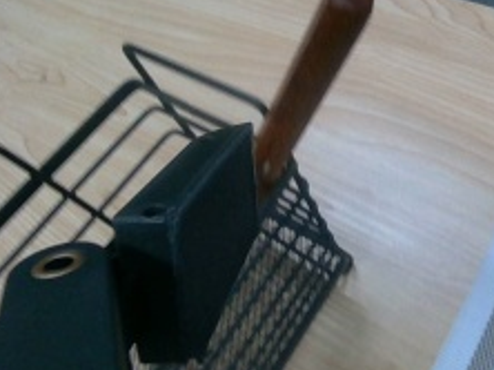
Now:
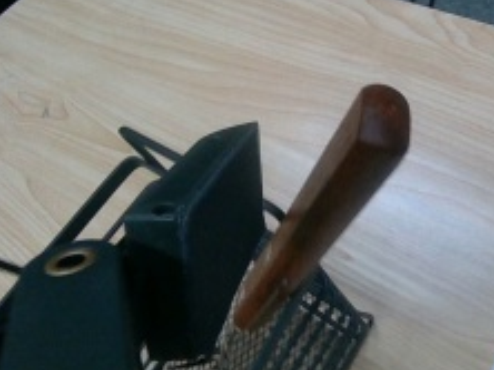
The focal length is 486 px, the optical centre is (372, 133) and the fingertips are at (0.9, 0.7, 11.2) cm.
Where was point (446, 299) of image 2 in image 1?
[421, 244]
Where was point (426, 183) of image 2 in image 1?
[405, 142]
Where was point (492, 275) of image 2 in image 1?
[465, 222]
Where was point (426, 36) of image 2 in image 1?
[409, 11]
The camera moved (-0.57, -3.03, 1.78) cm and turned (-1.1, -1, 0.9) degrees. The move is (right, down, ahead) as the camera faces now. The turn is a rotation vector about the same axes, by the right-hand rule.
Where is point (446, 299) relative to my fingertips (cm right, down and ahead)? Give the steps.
Match in image 1: (421, 244)
Lens distortion: small
Without the rotation = (421, 244) rotated by (1.1, 1, -0.9) degrees = (431, 234)
Shift in y = 234 - 299 = -65 px
Pixels from centre = 234 - 133 = 101 px
Depth = (focal length * move down - pixels from centre * move ahead) / shift = (486 * (-3.03) - 101 * 1.78) / (-65) = (-1472.58 - 179.78) / (-65) = -1652.36 / (-65) = 25.4 cm
Right of the camera = (x - centre x) * depth / focal length = (446 - 372) * 25.4 / 486 = 3.9 cm
Down from the camera = (y - centre y) * depth / focal length = (299 - 133) * 25.4 / 486 = 8.7 cm
Offset = (right, down, depth) - fingertips = (3.9, 8.7, 25.4) - (0.9, 0.7, 11.2) = (3.0, 8.0, 14.2) cm
Would closing now pinch that exact spot? no
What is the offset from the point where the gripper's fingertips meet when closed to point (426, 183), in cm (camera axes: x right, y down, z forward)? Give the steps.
Match in image 1: (405, 142)
Lens distortion: small
Without the rotation = (405, 142) rotated by (1.1, 1, -0.9) degrees = (414, 132)
Shift in y = 132 - 183 = -51 px
Pixels from centre = 132 - 133 = -1 px
Depth = (focal length * move down - pixels from centre * move ahead) / shift = (486 * (-3.03) - (-1) * 1.78) / (-51) = (-1472.58 - (-1.78)) / (-51) = -1470.8 / (-51) = 28.8 cm
Right of the camera = (x - centre x) * depth / focal length = (426 - 372) * 28.8 / 486 = 3.2 cm
Down from the camera = (y - centre y) * depth / focal length = (183 - 133) * 28.8 / 486 = 3.0 cm
Offset = (right, down, depth) - fingertips = (3.2, 3.0, 28.8) - (0.9, 0.7, 11.2) = (2.3, 2.3, 17.6) cm
Would closing now pinch that exact spot? no
